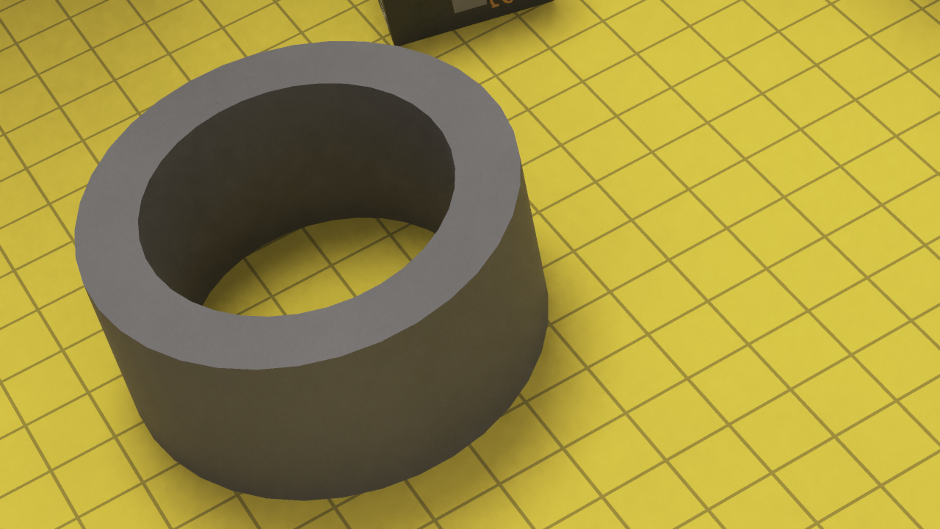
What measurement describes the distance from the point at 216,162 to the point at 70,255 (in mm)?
60

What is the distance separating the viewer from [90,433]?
0.549m

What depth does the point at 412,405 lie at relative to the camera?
507 millimetres

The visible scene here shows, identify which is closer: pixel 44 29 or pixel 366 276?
pixel 366 276

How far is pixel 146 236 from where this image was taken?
53.3cm

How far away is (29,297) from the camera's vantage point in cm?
58.4

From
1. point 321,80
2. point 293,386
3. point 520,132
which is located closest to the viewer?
point 293,386

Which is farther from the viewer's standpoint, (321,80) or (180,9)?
(180,9)

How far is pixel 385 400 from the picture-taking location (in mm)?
502

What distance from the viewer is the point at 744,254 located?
1.817 ft

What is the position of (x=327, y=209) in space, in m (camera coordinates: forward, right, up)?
(0.582, -0.037, 0.014)

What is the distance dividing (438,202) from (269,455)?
87 mm

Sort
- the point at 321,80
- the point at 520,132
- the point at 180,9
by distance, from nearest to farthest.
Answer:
the point at 321,80 < the point at 520,132 < the point at 180,9

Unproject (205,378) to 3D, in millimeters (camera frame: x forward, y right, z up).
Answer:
(496, -59, -25)

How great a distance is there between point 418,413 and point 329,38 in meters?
0.162

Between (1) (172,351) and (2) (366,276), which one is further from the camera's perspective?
(2) (366,276)

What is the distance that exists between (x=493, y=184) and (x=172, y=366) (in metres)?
0.085

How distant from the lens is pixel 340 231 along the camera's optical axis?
58.2 cm

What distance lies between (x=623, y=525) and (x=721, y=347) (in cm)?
5.6

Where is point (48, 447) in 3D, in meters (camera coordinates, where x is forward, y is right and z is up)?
(0.548, -0.103, -0.045)

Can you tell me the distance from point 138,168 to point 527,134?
0.365 feet

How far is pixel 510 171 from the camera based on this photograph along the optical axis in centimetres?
51.8

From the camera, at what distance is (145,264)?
51.7 centimetres
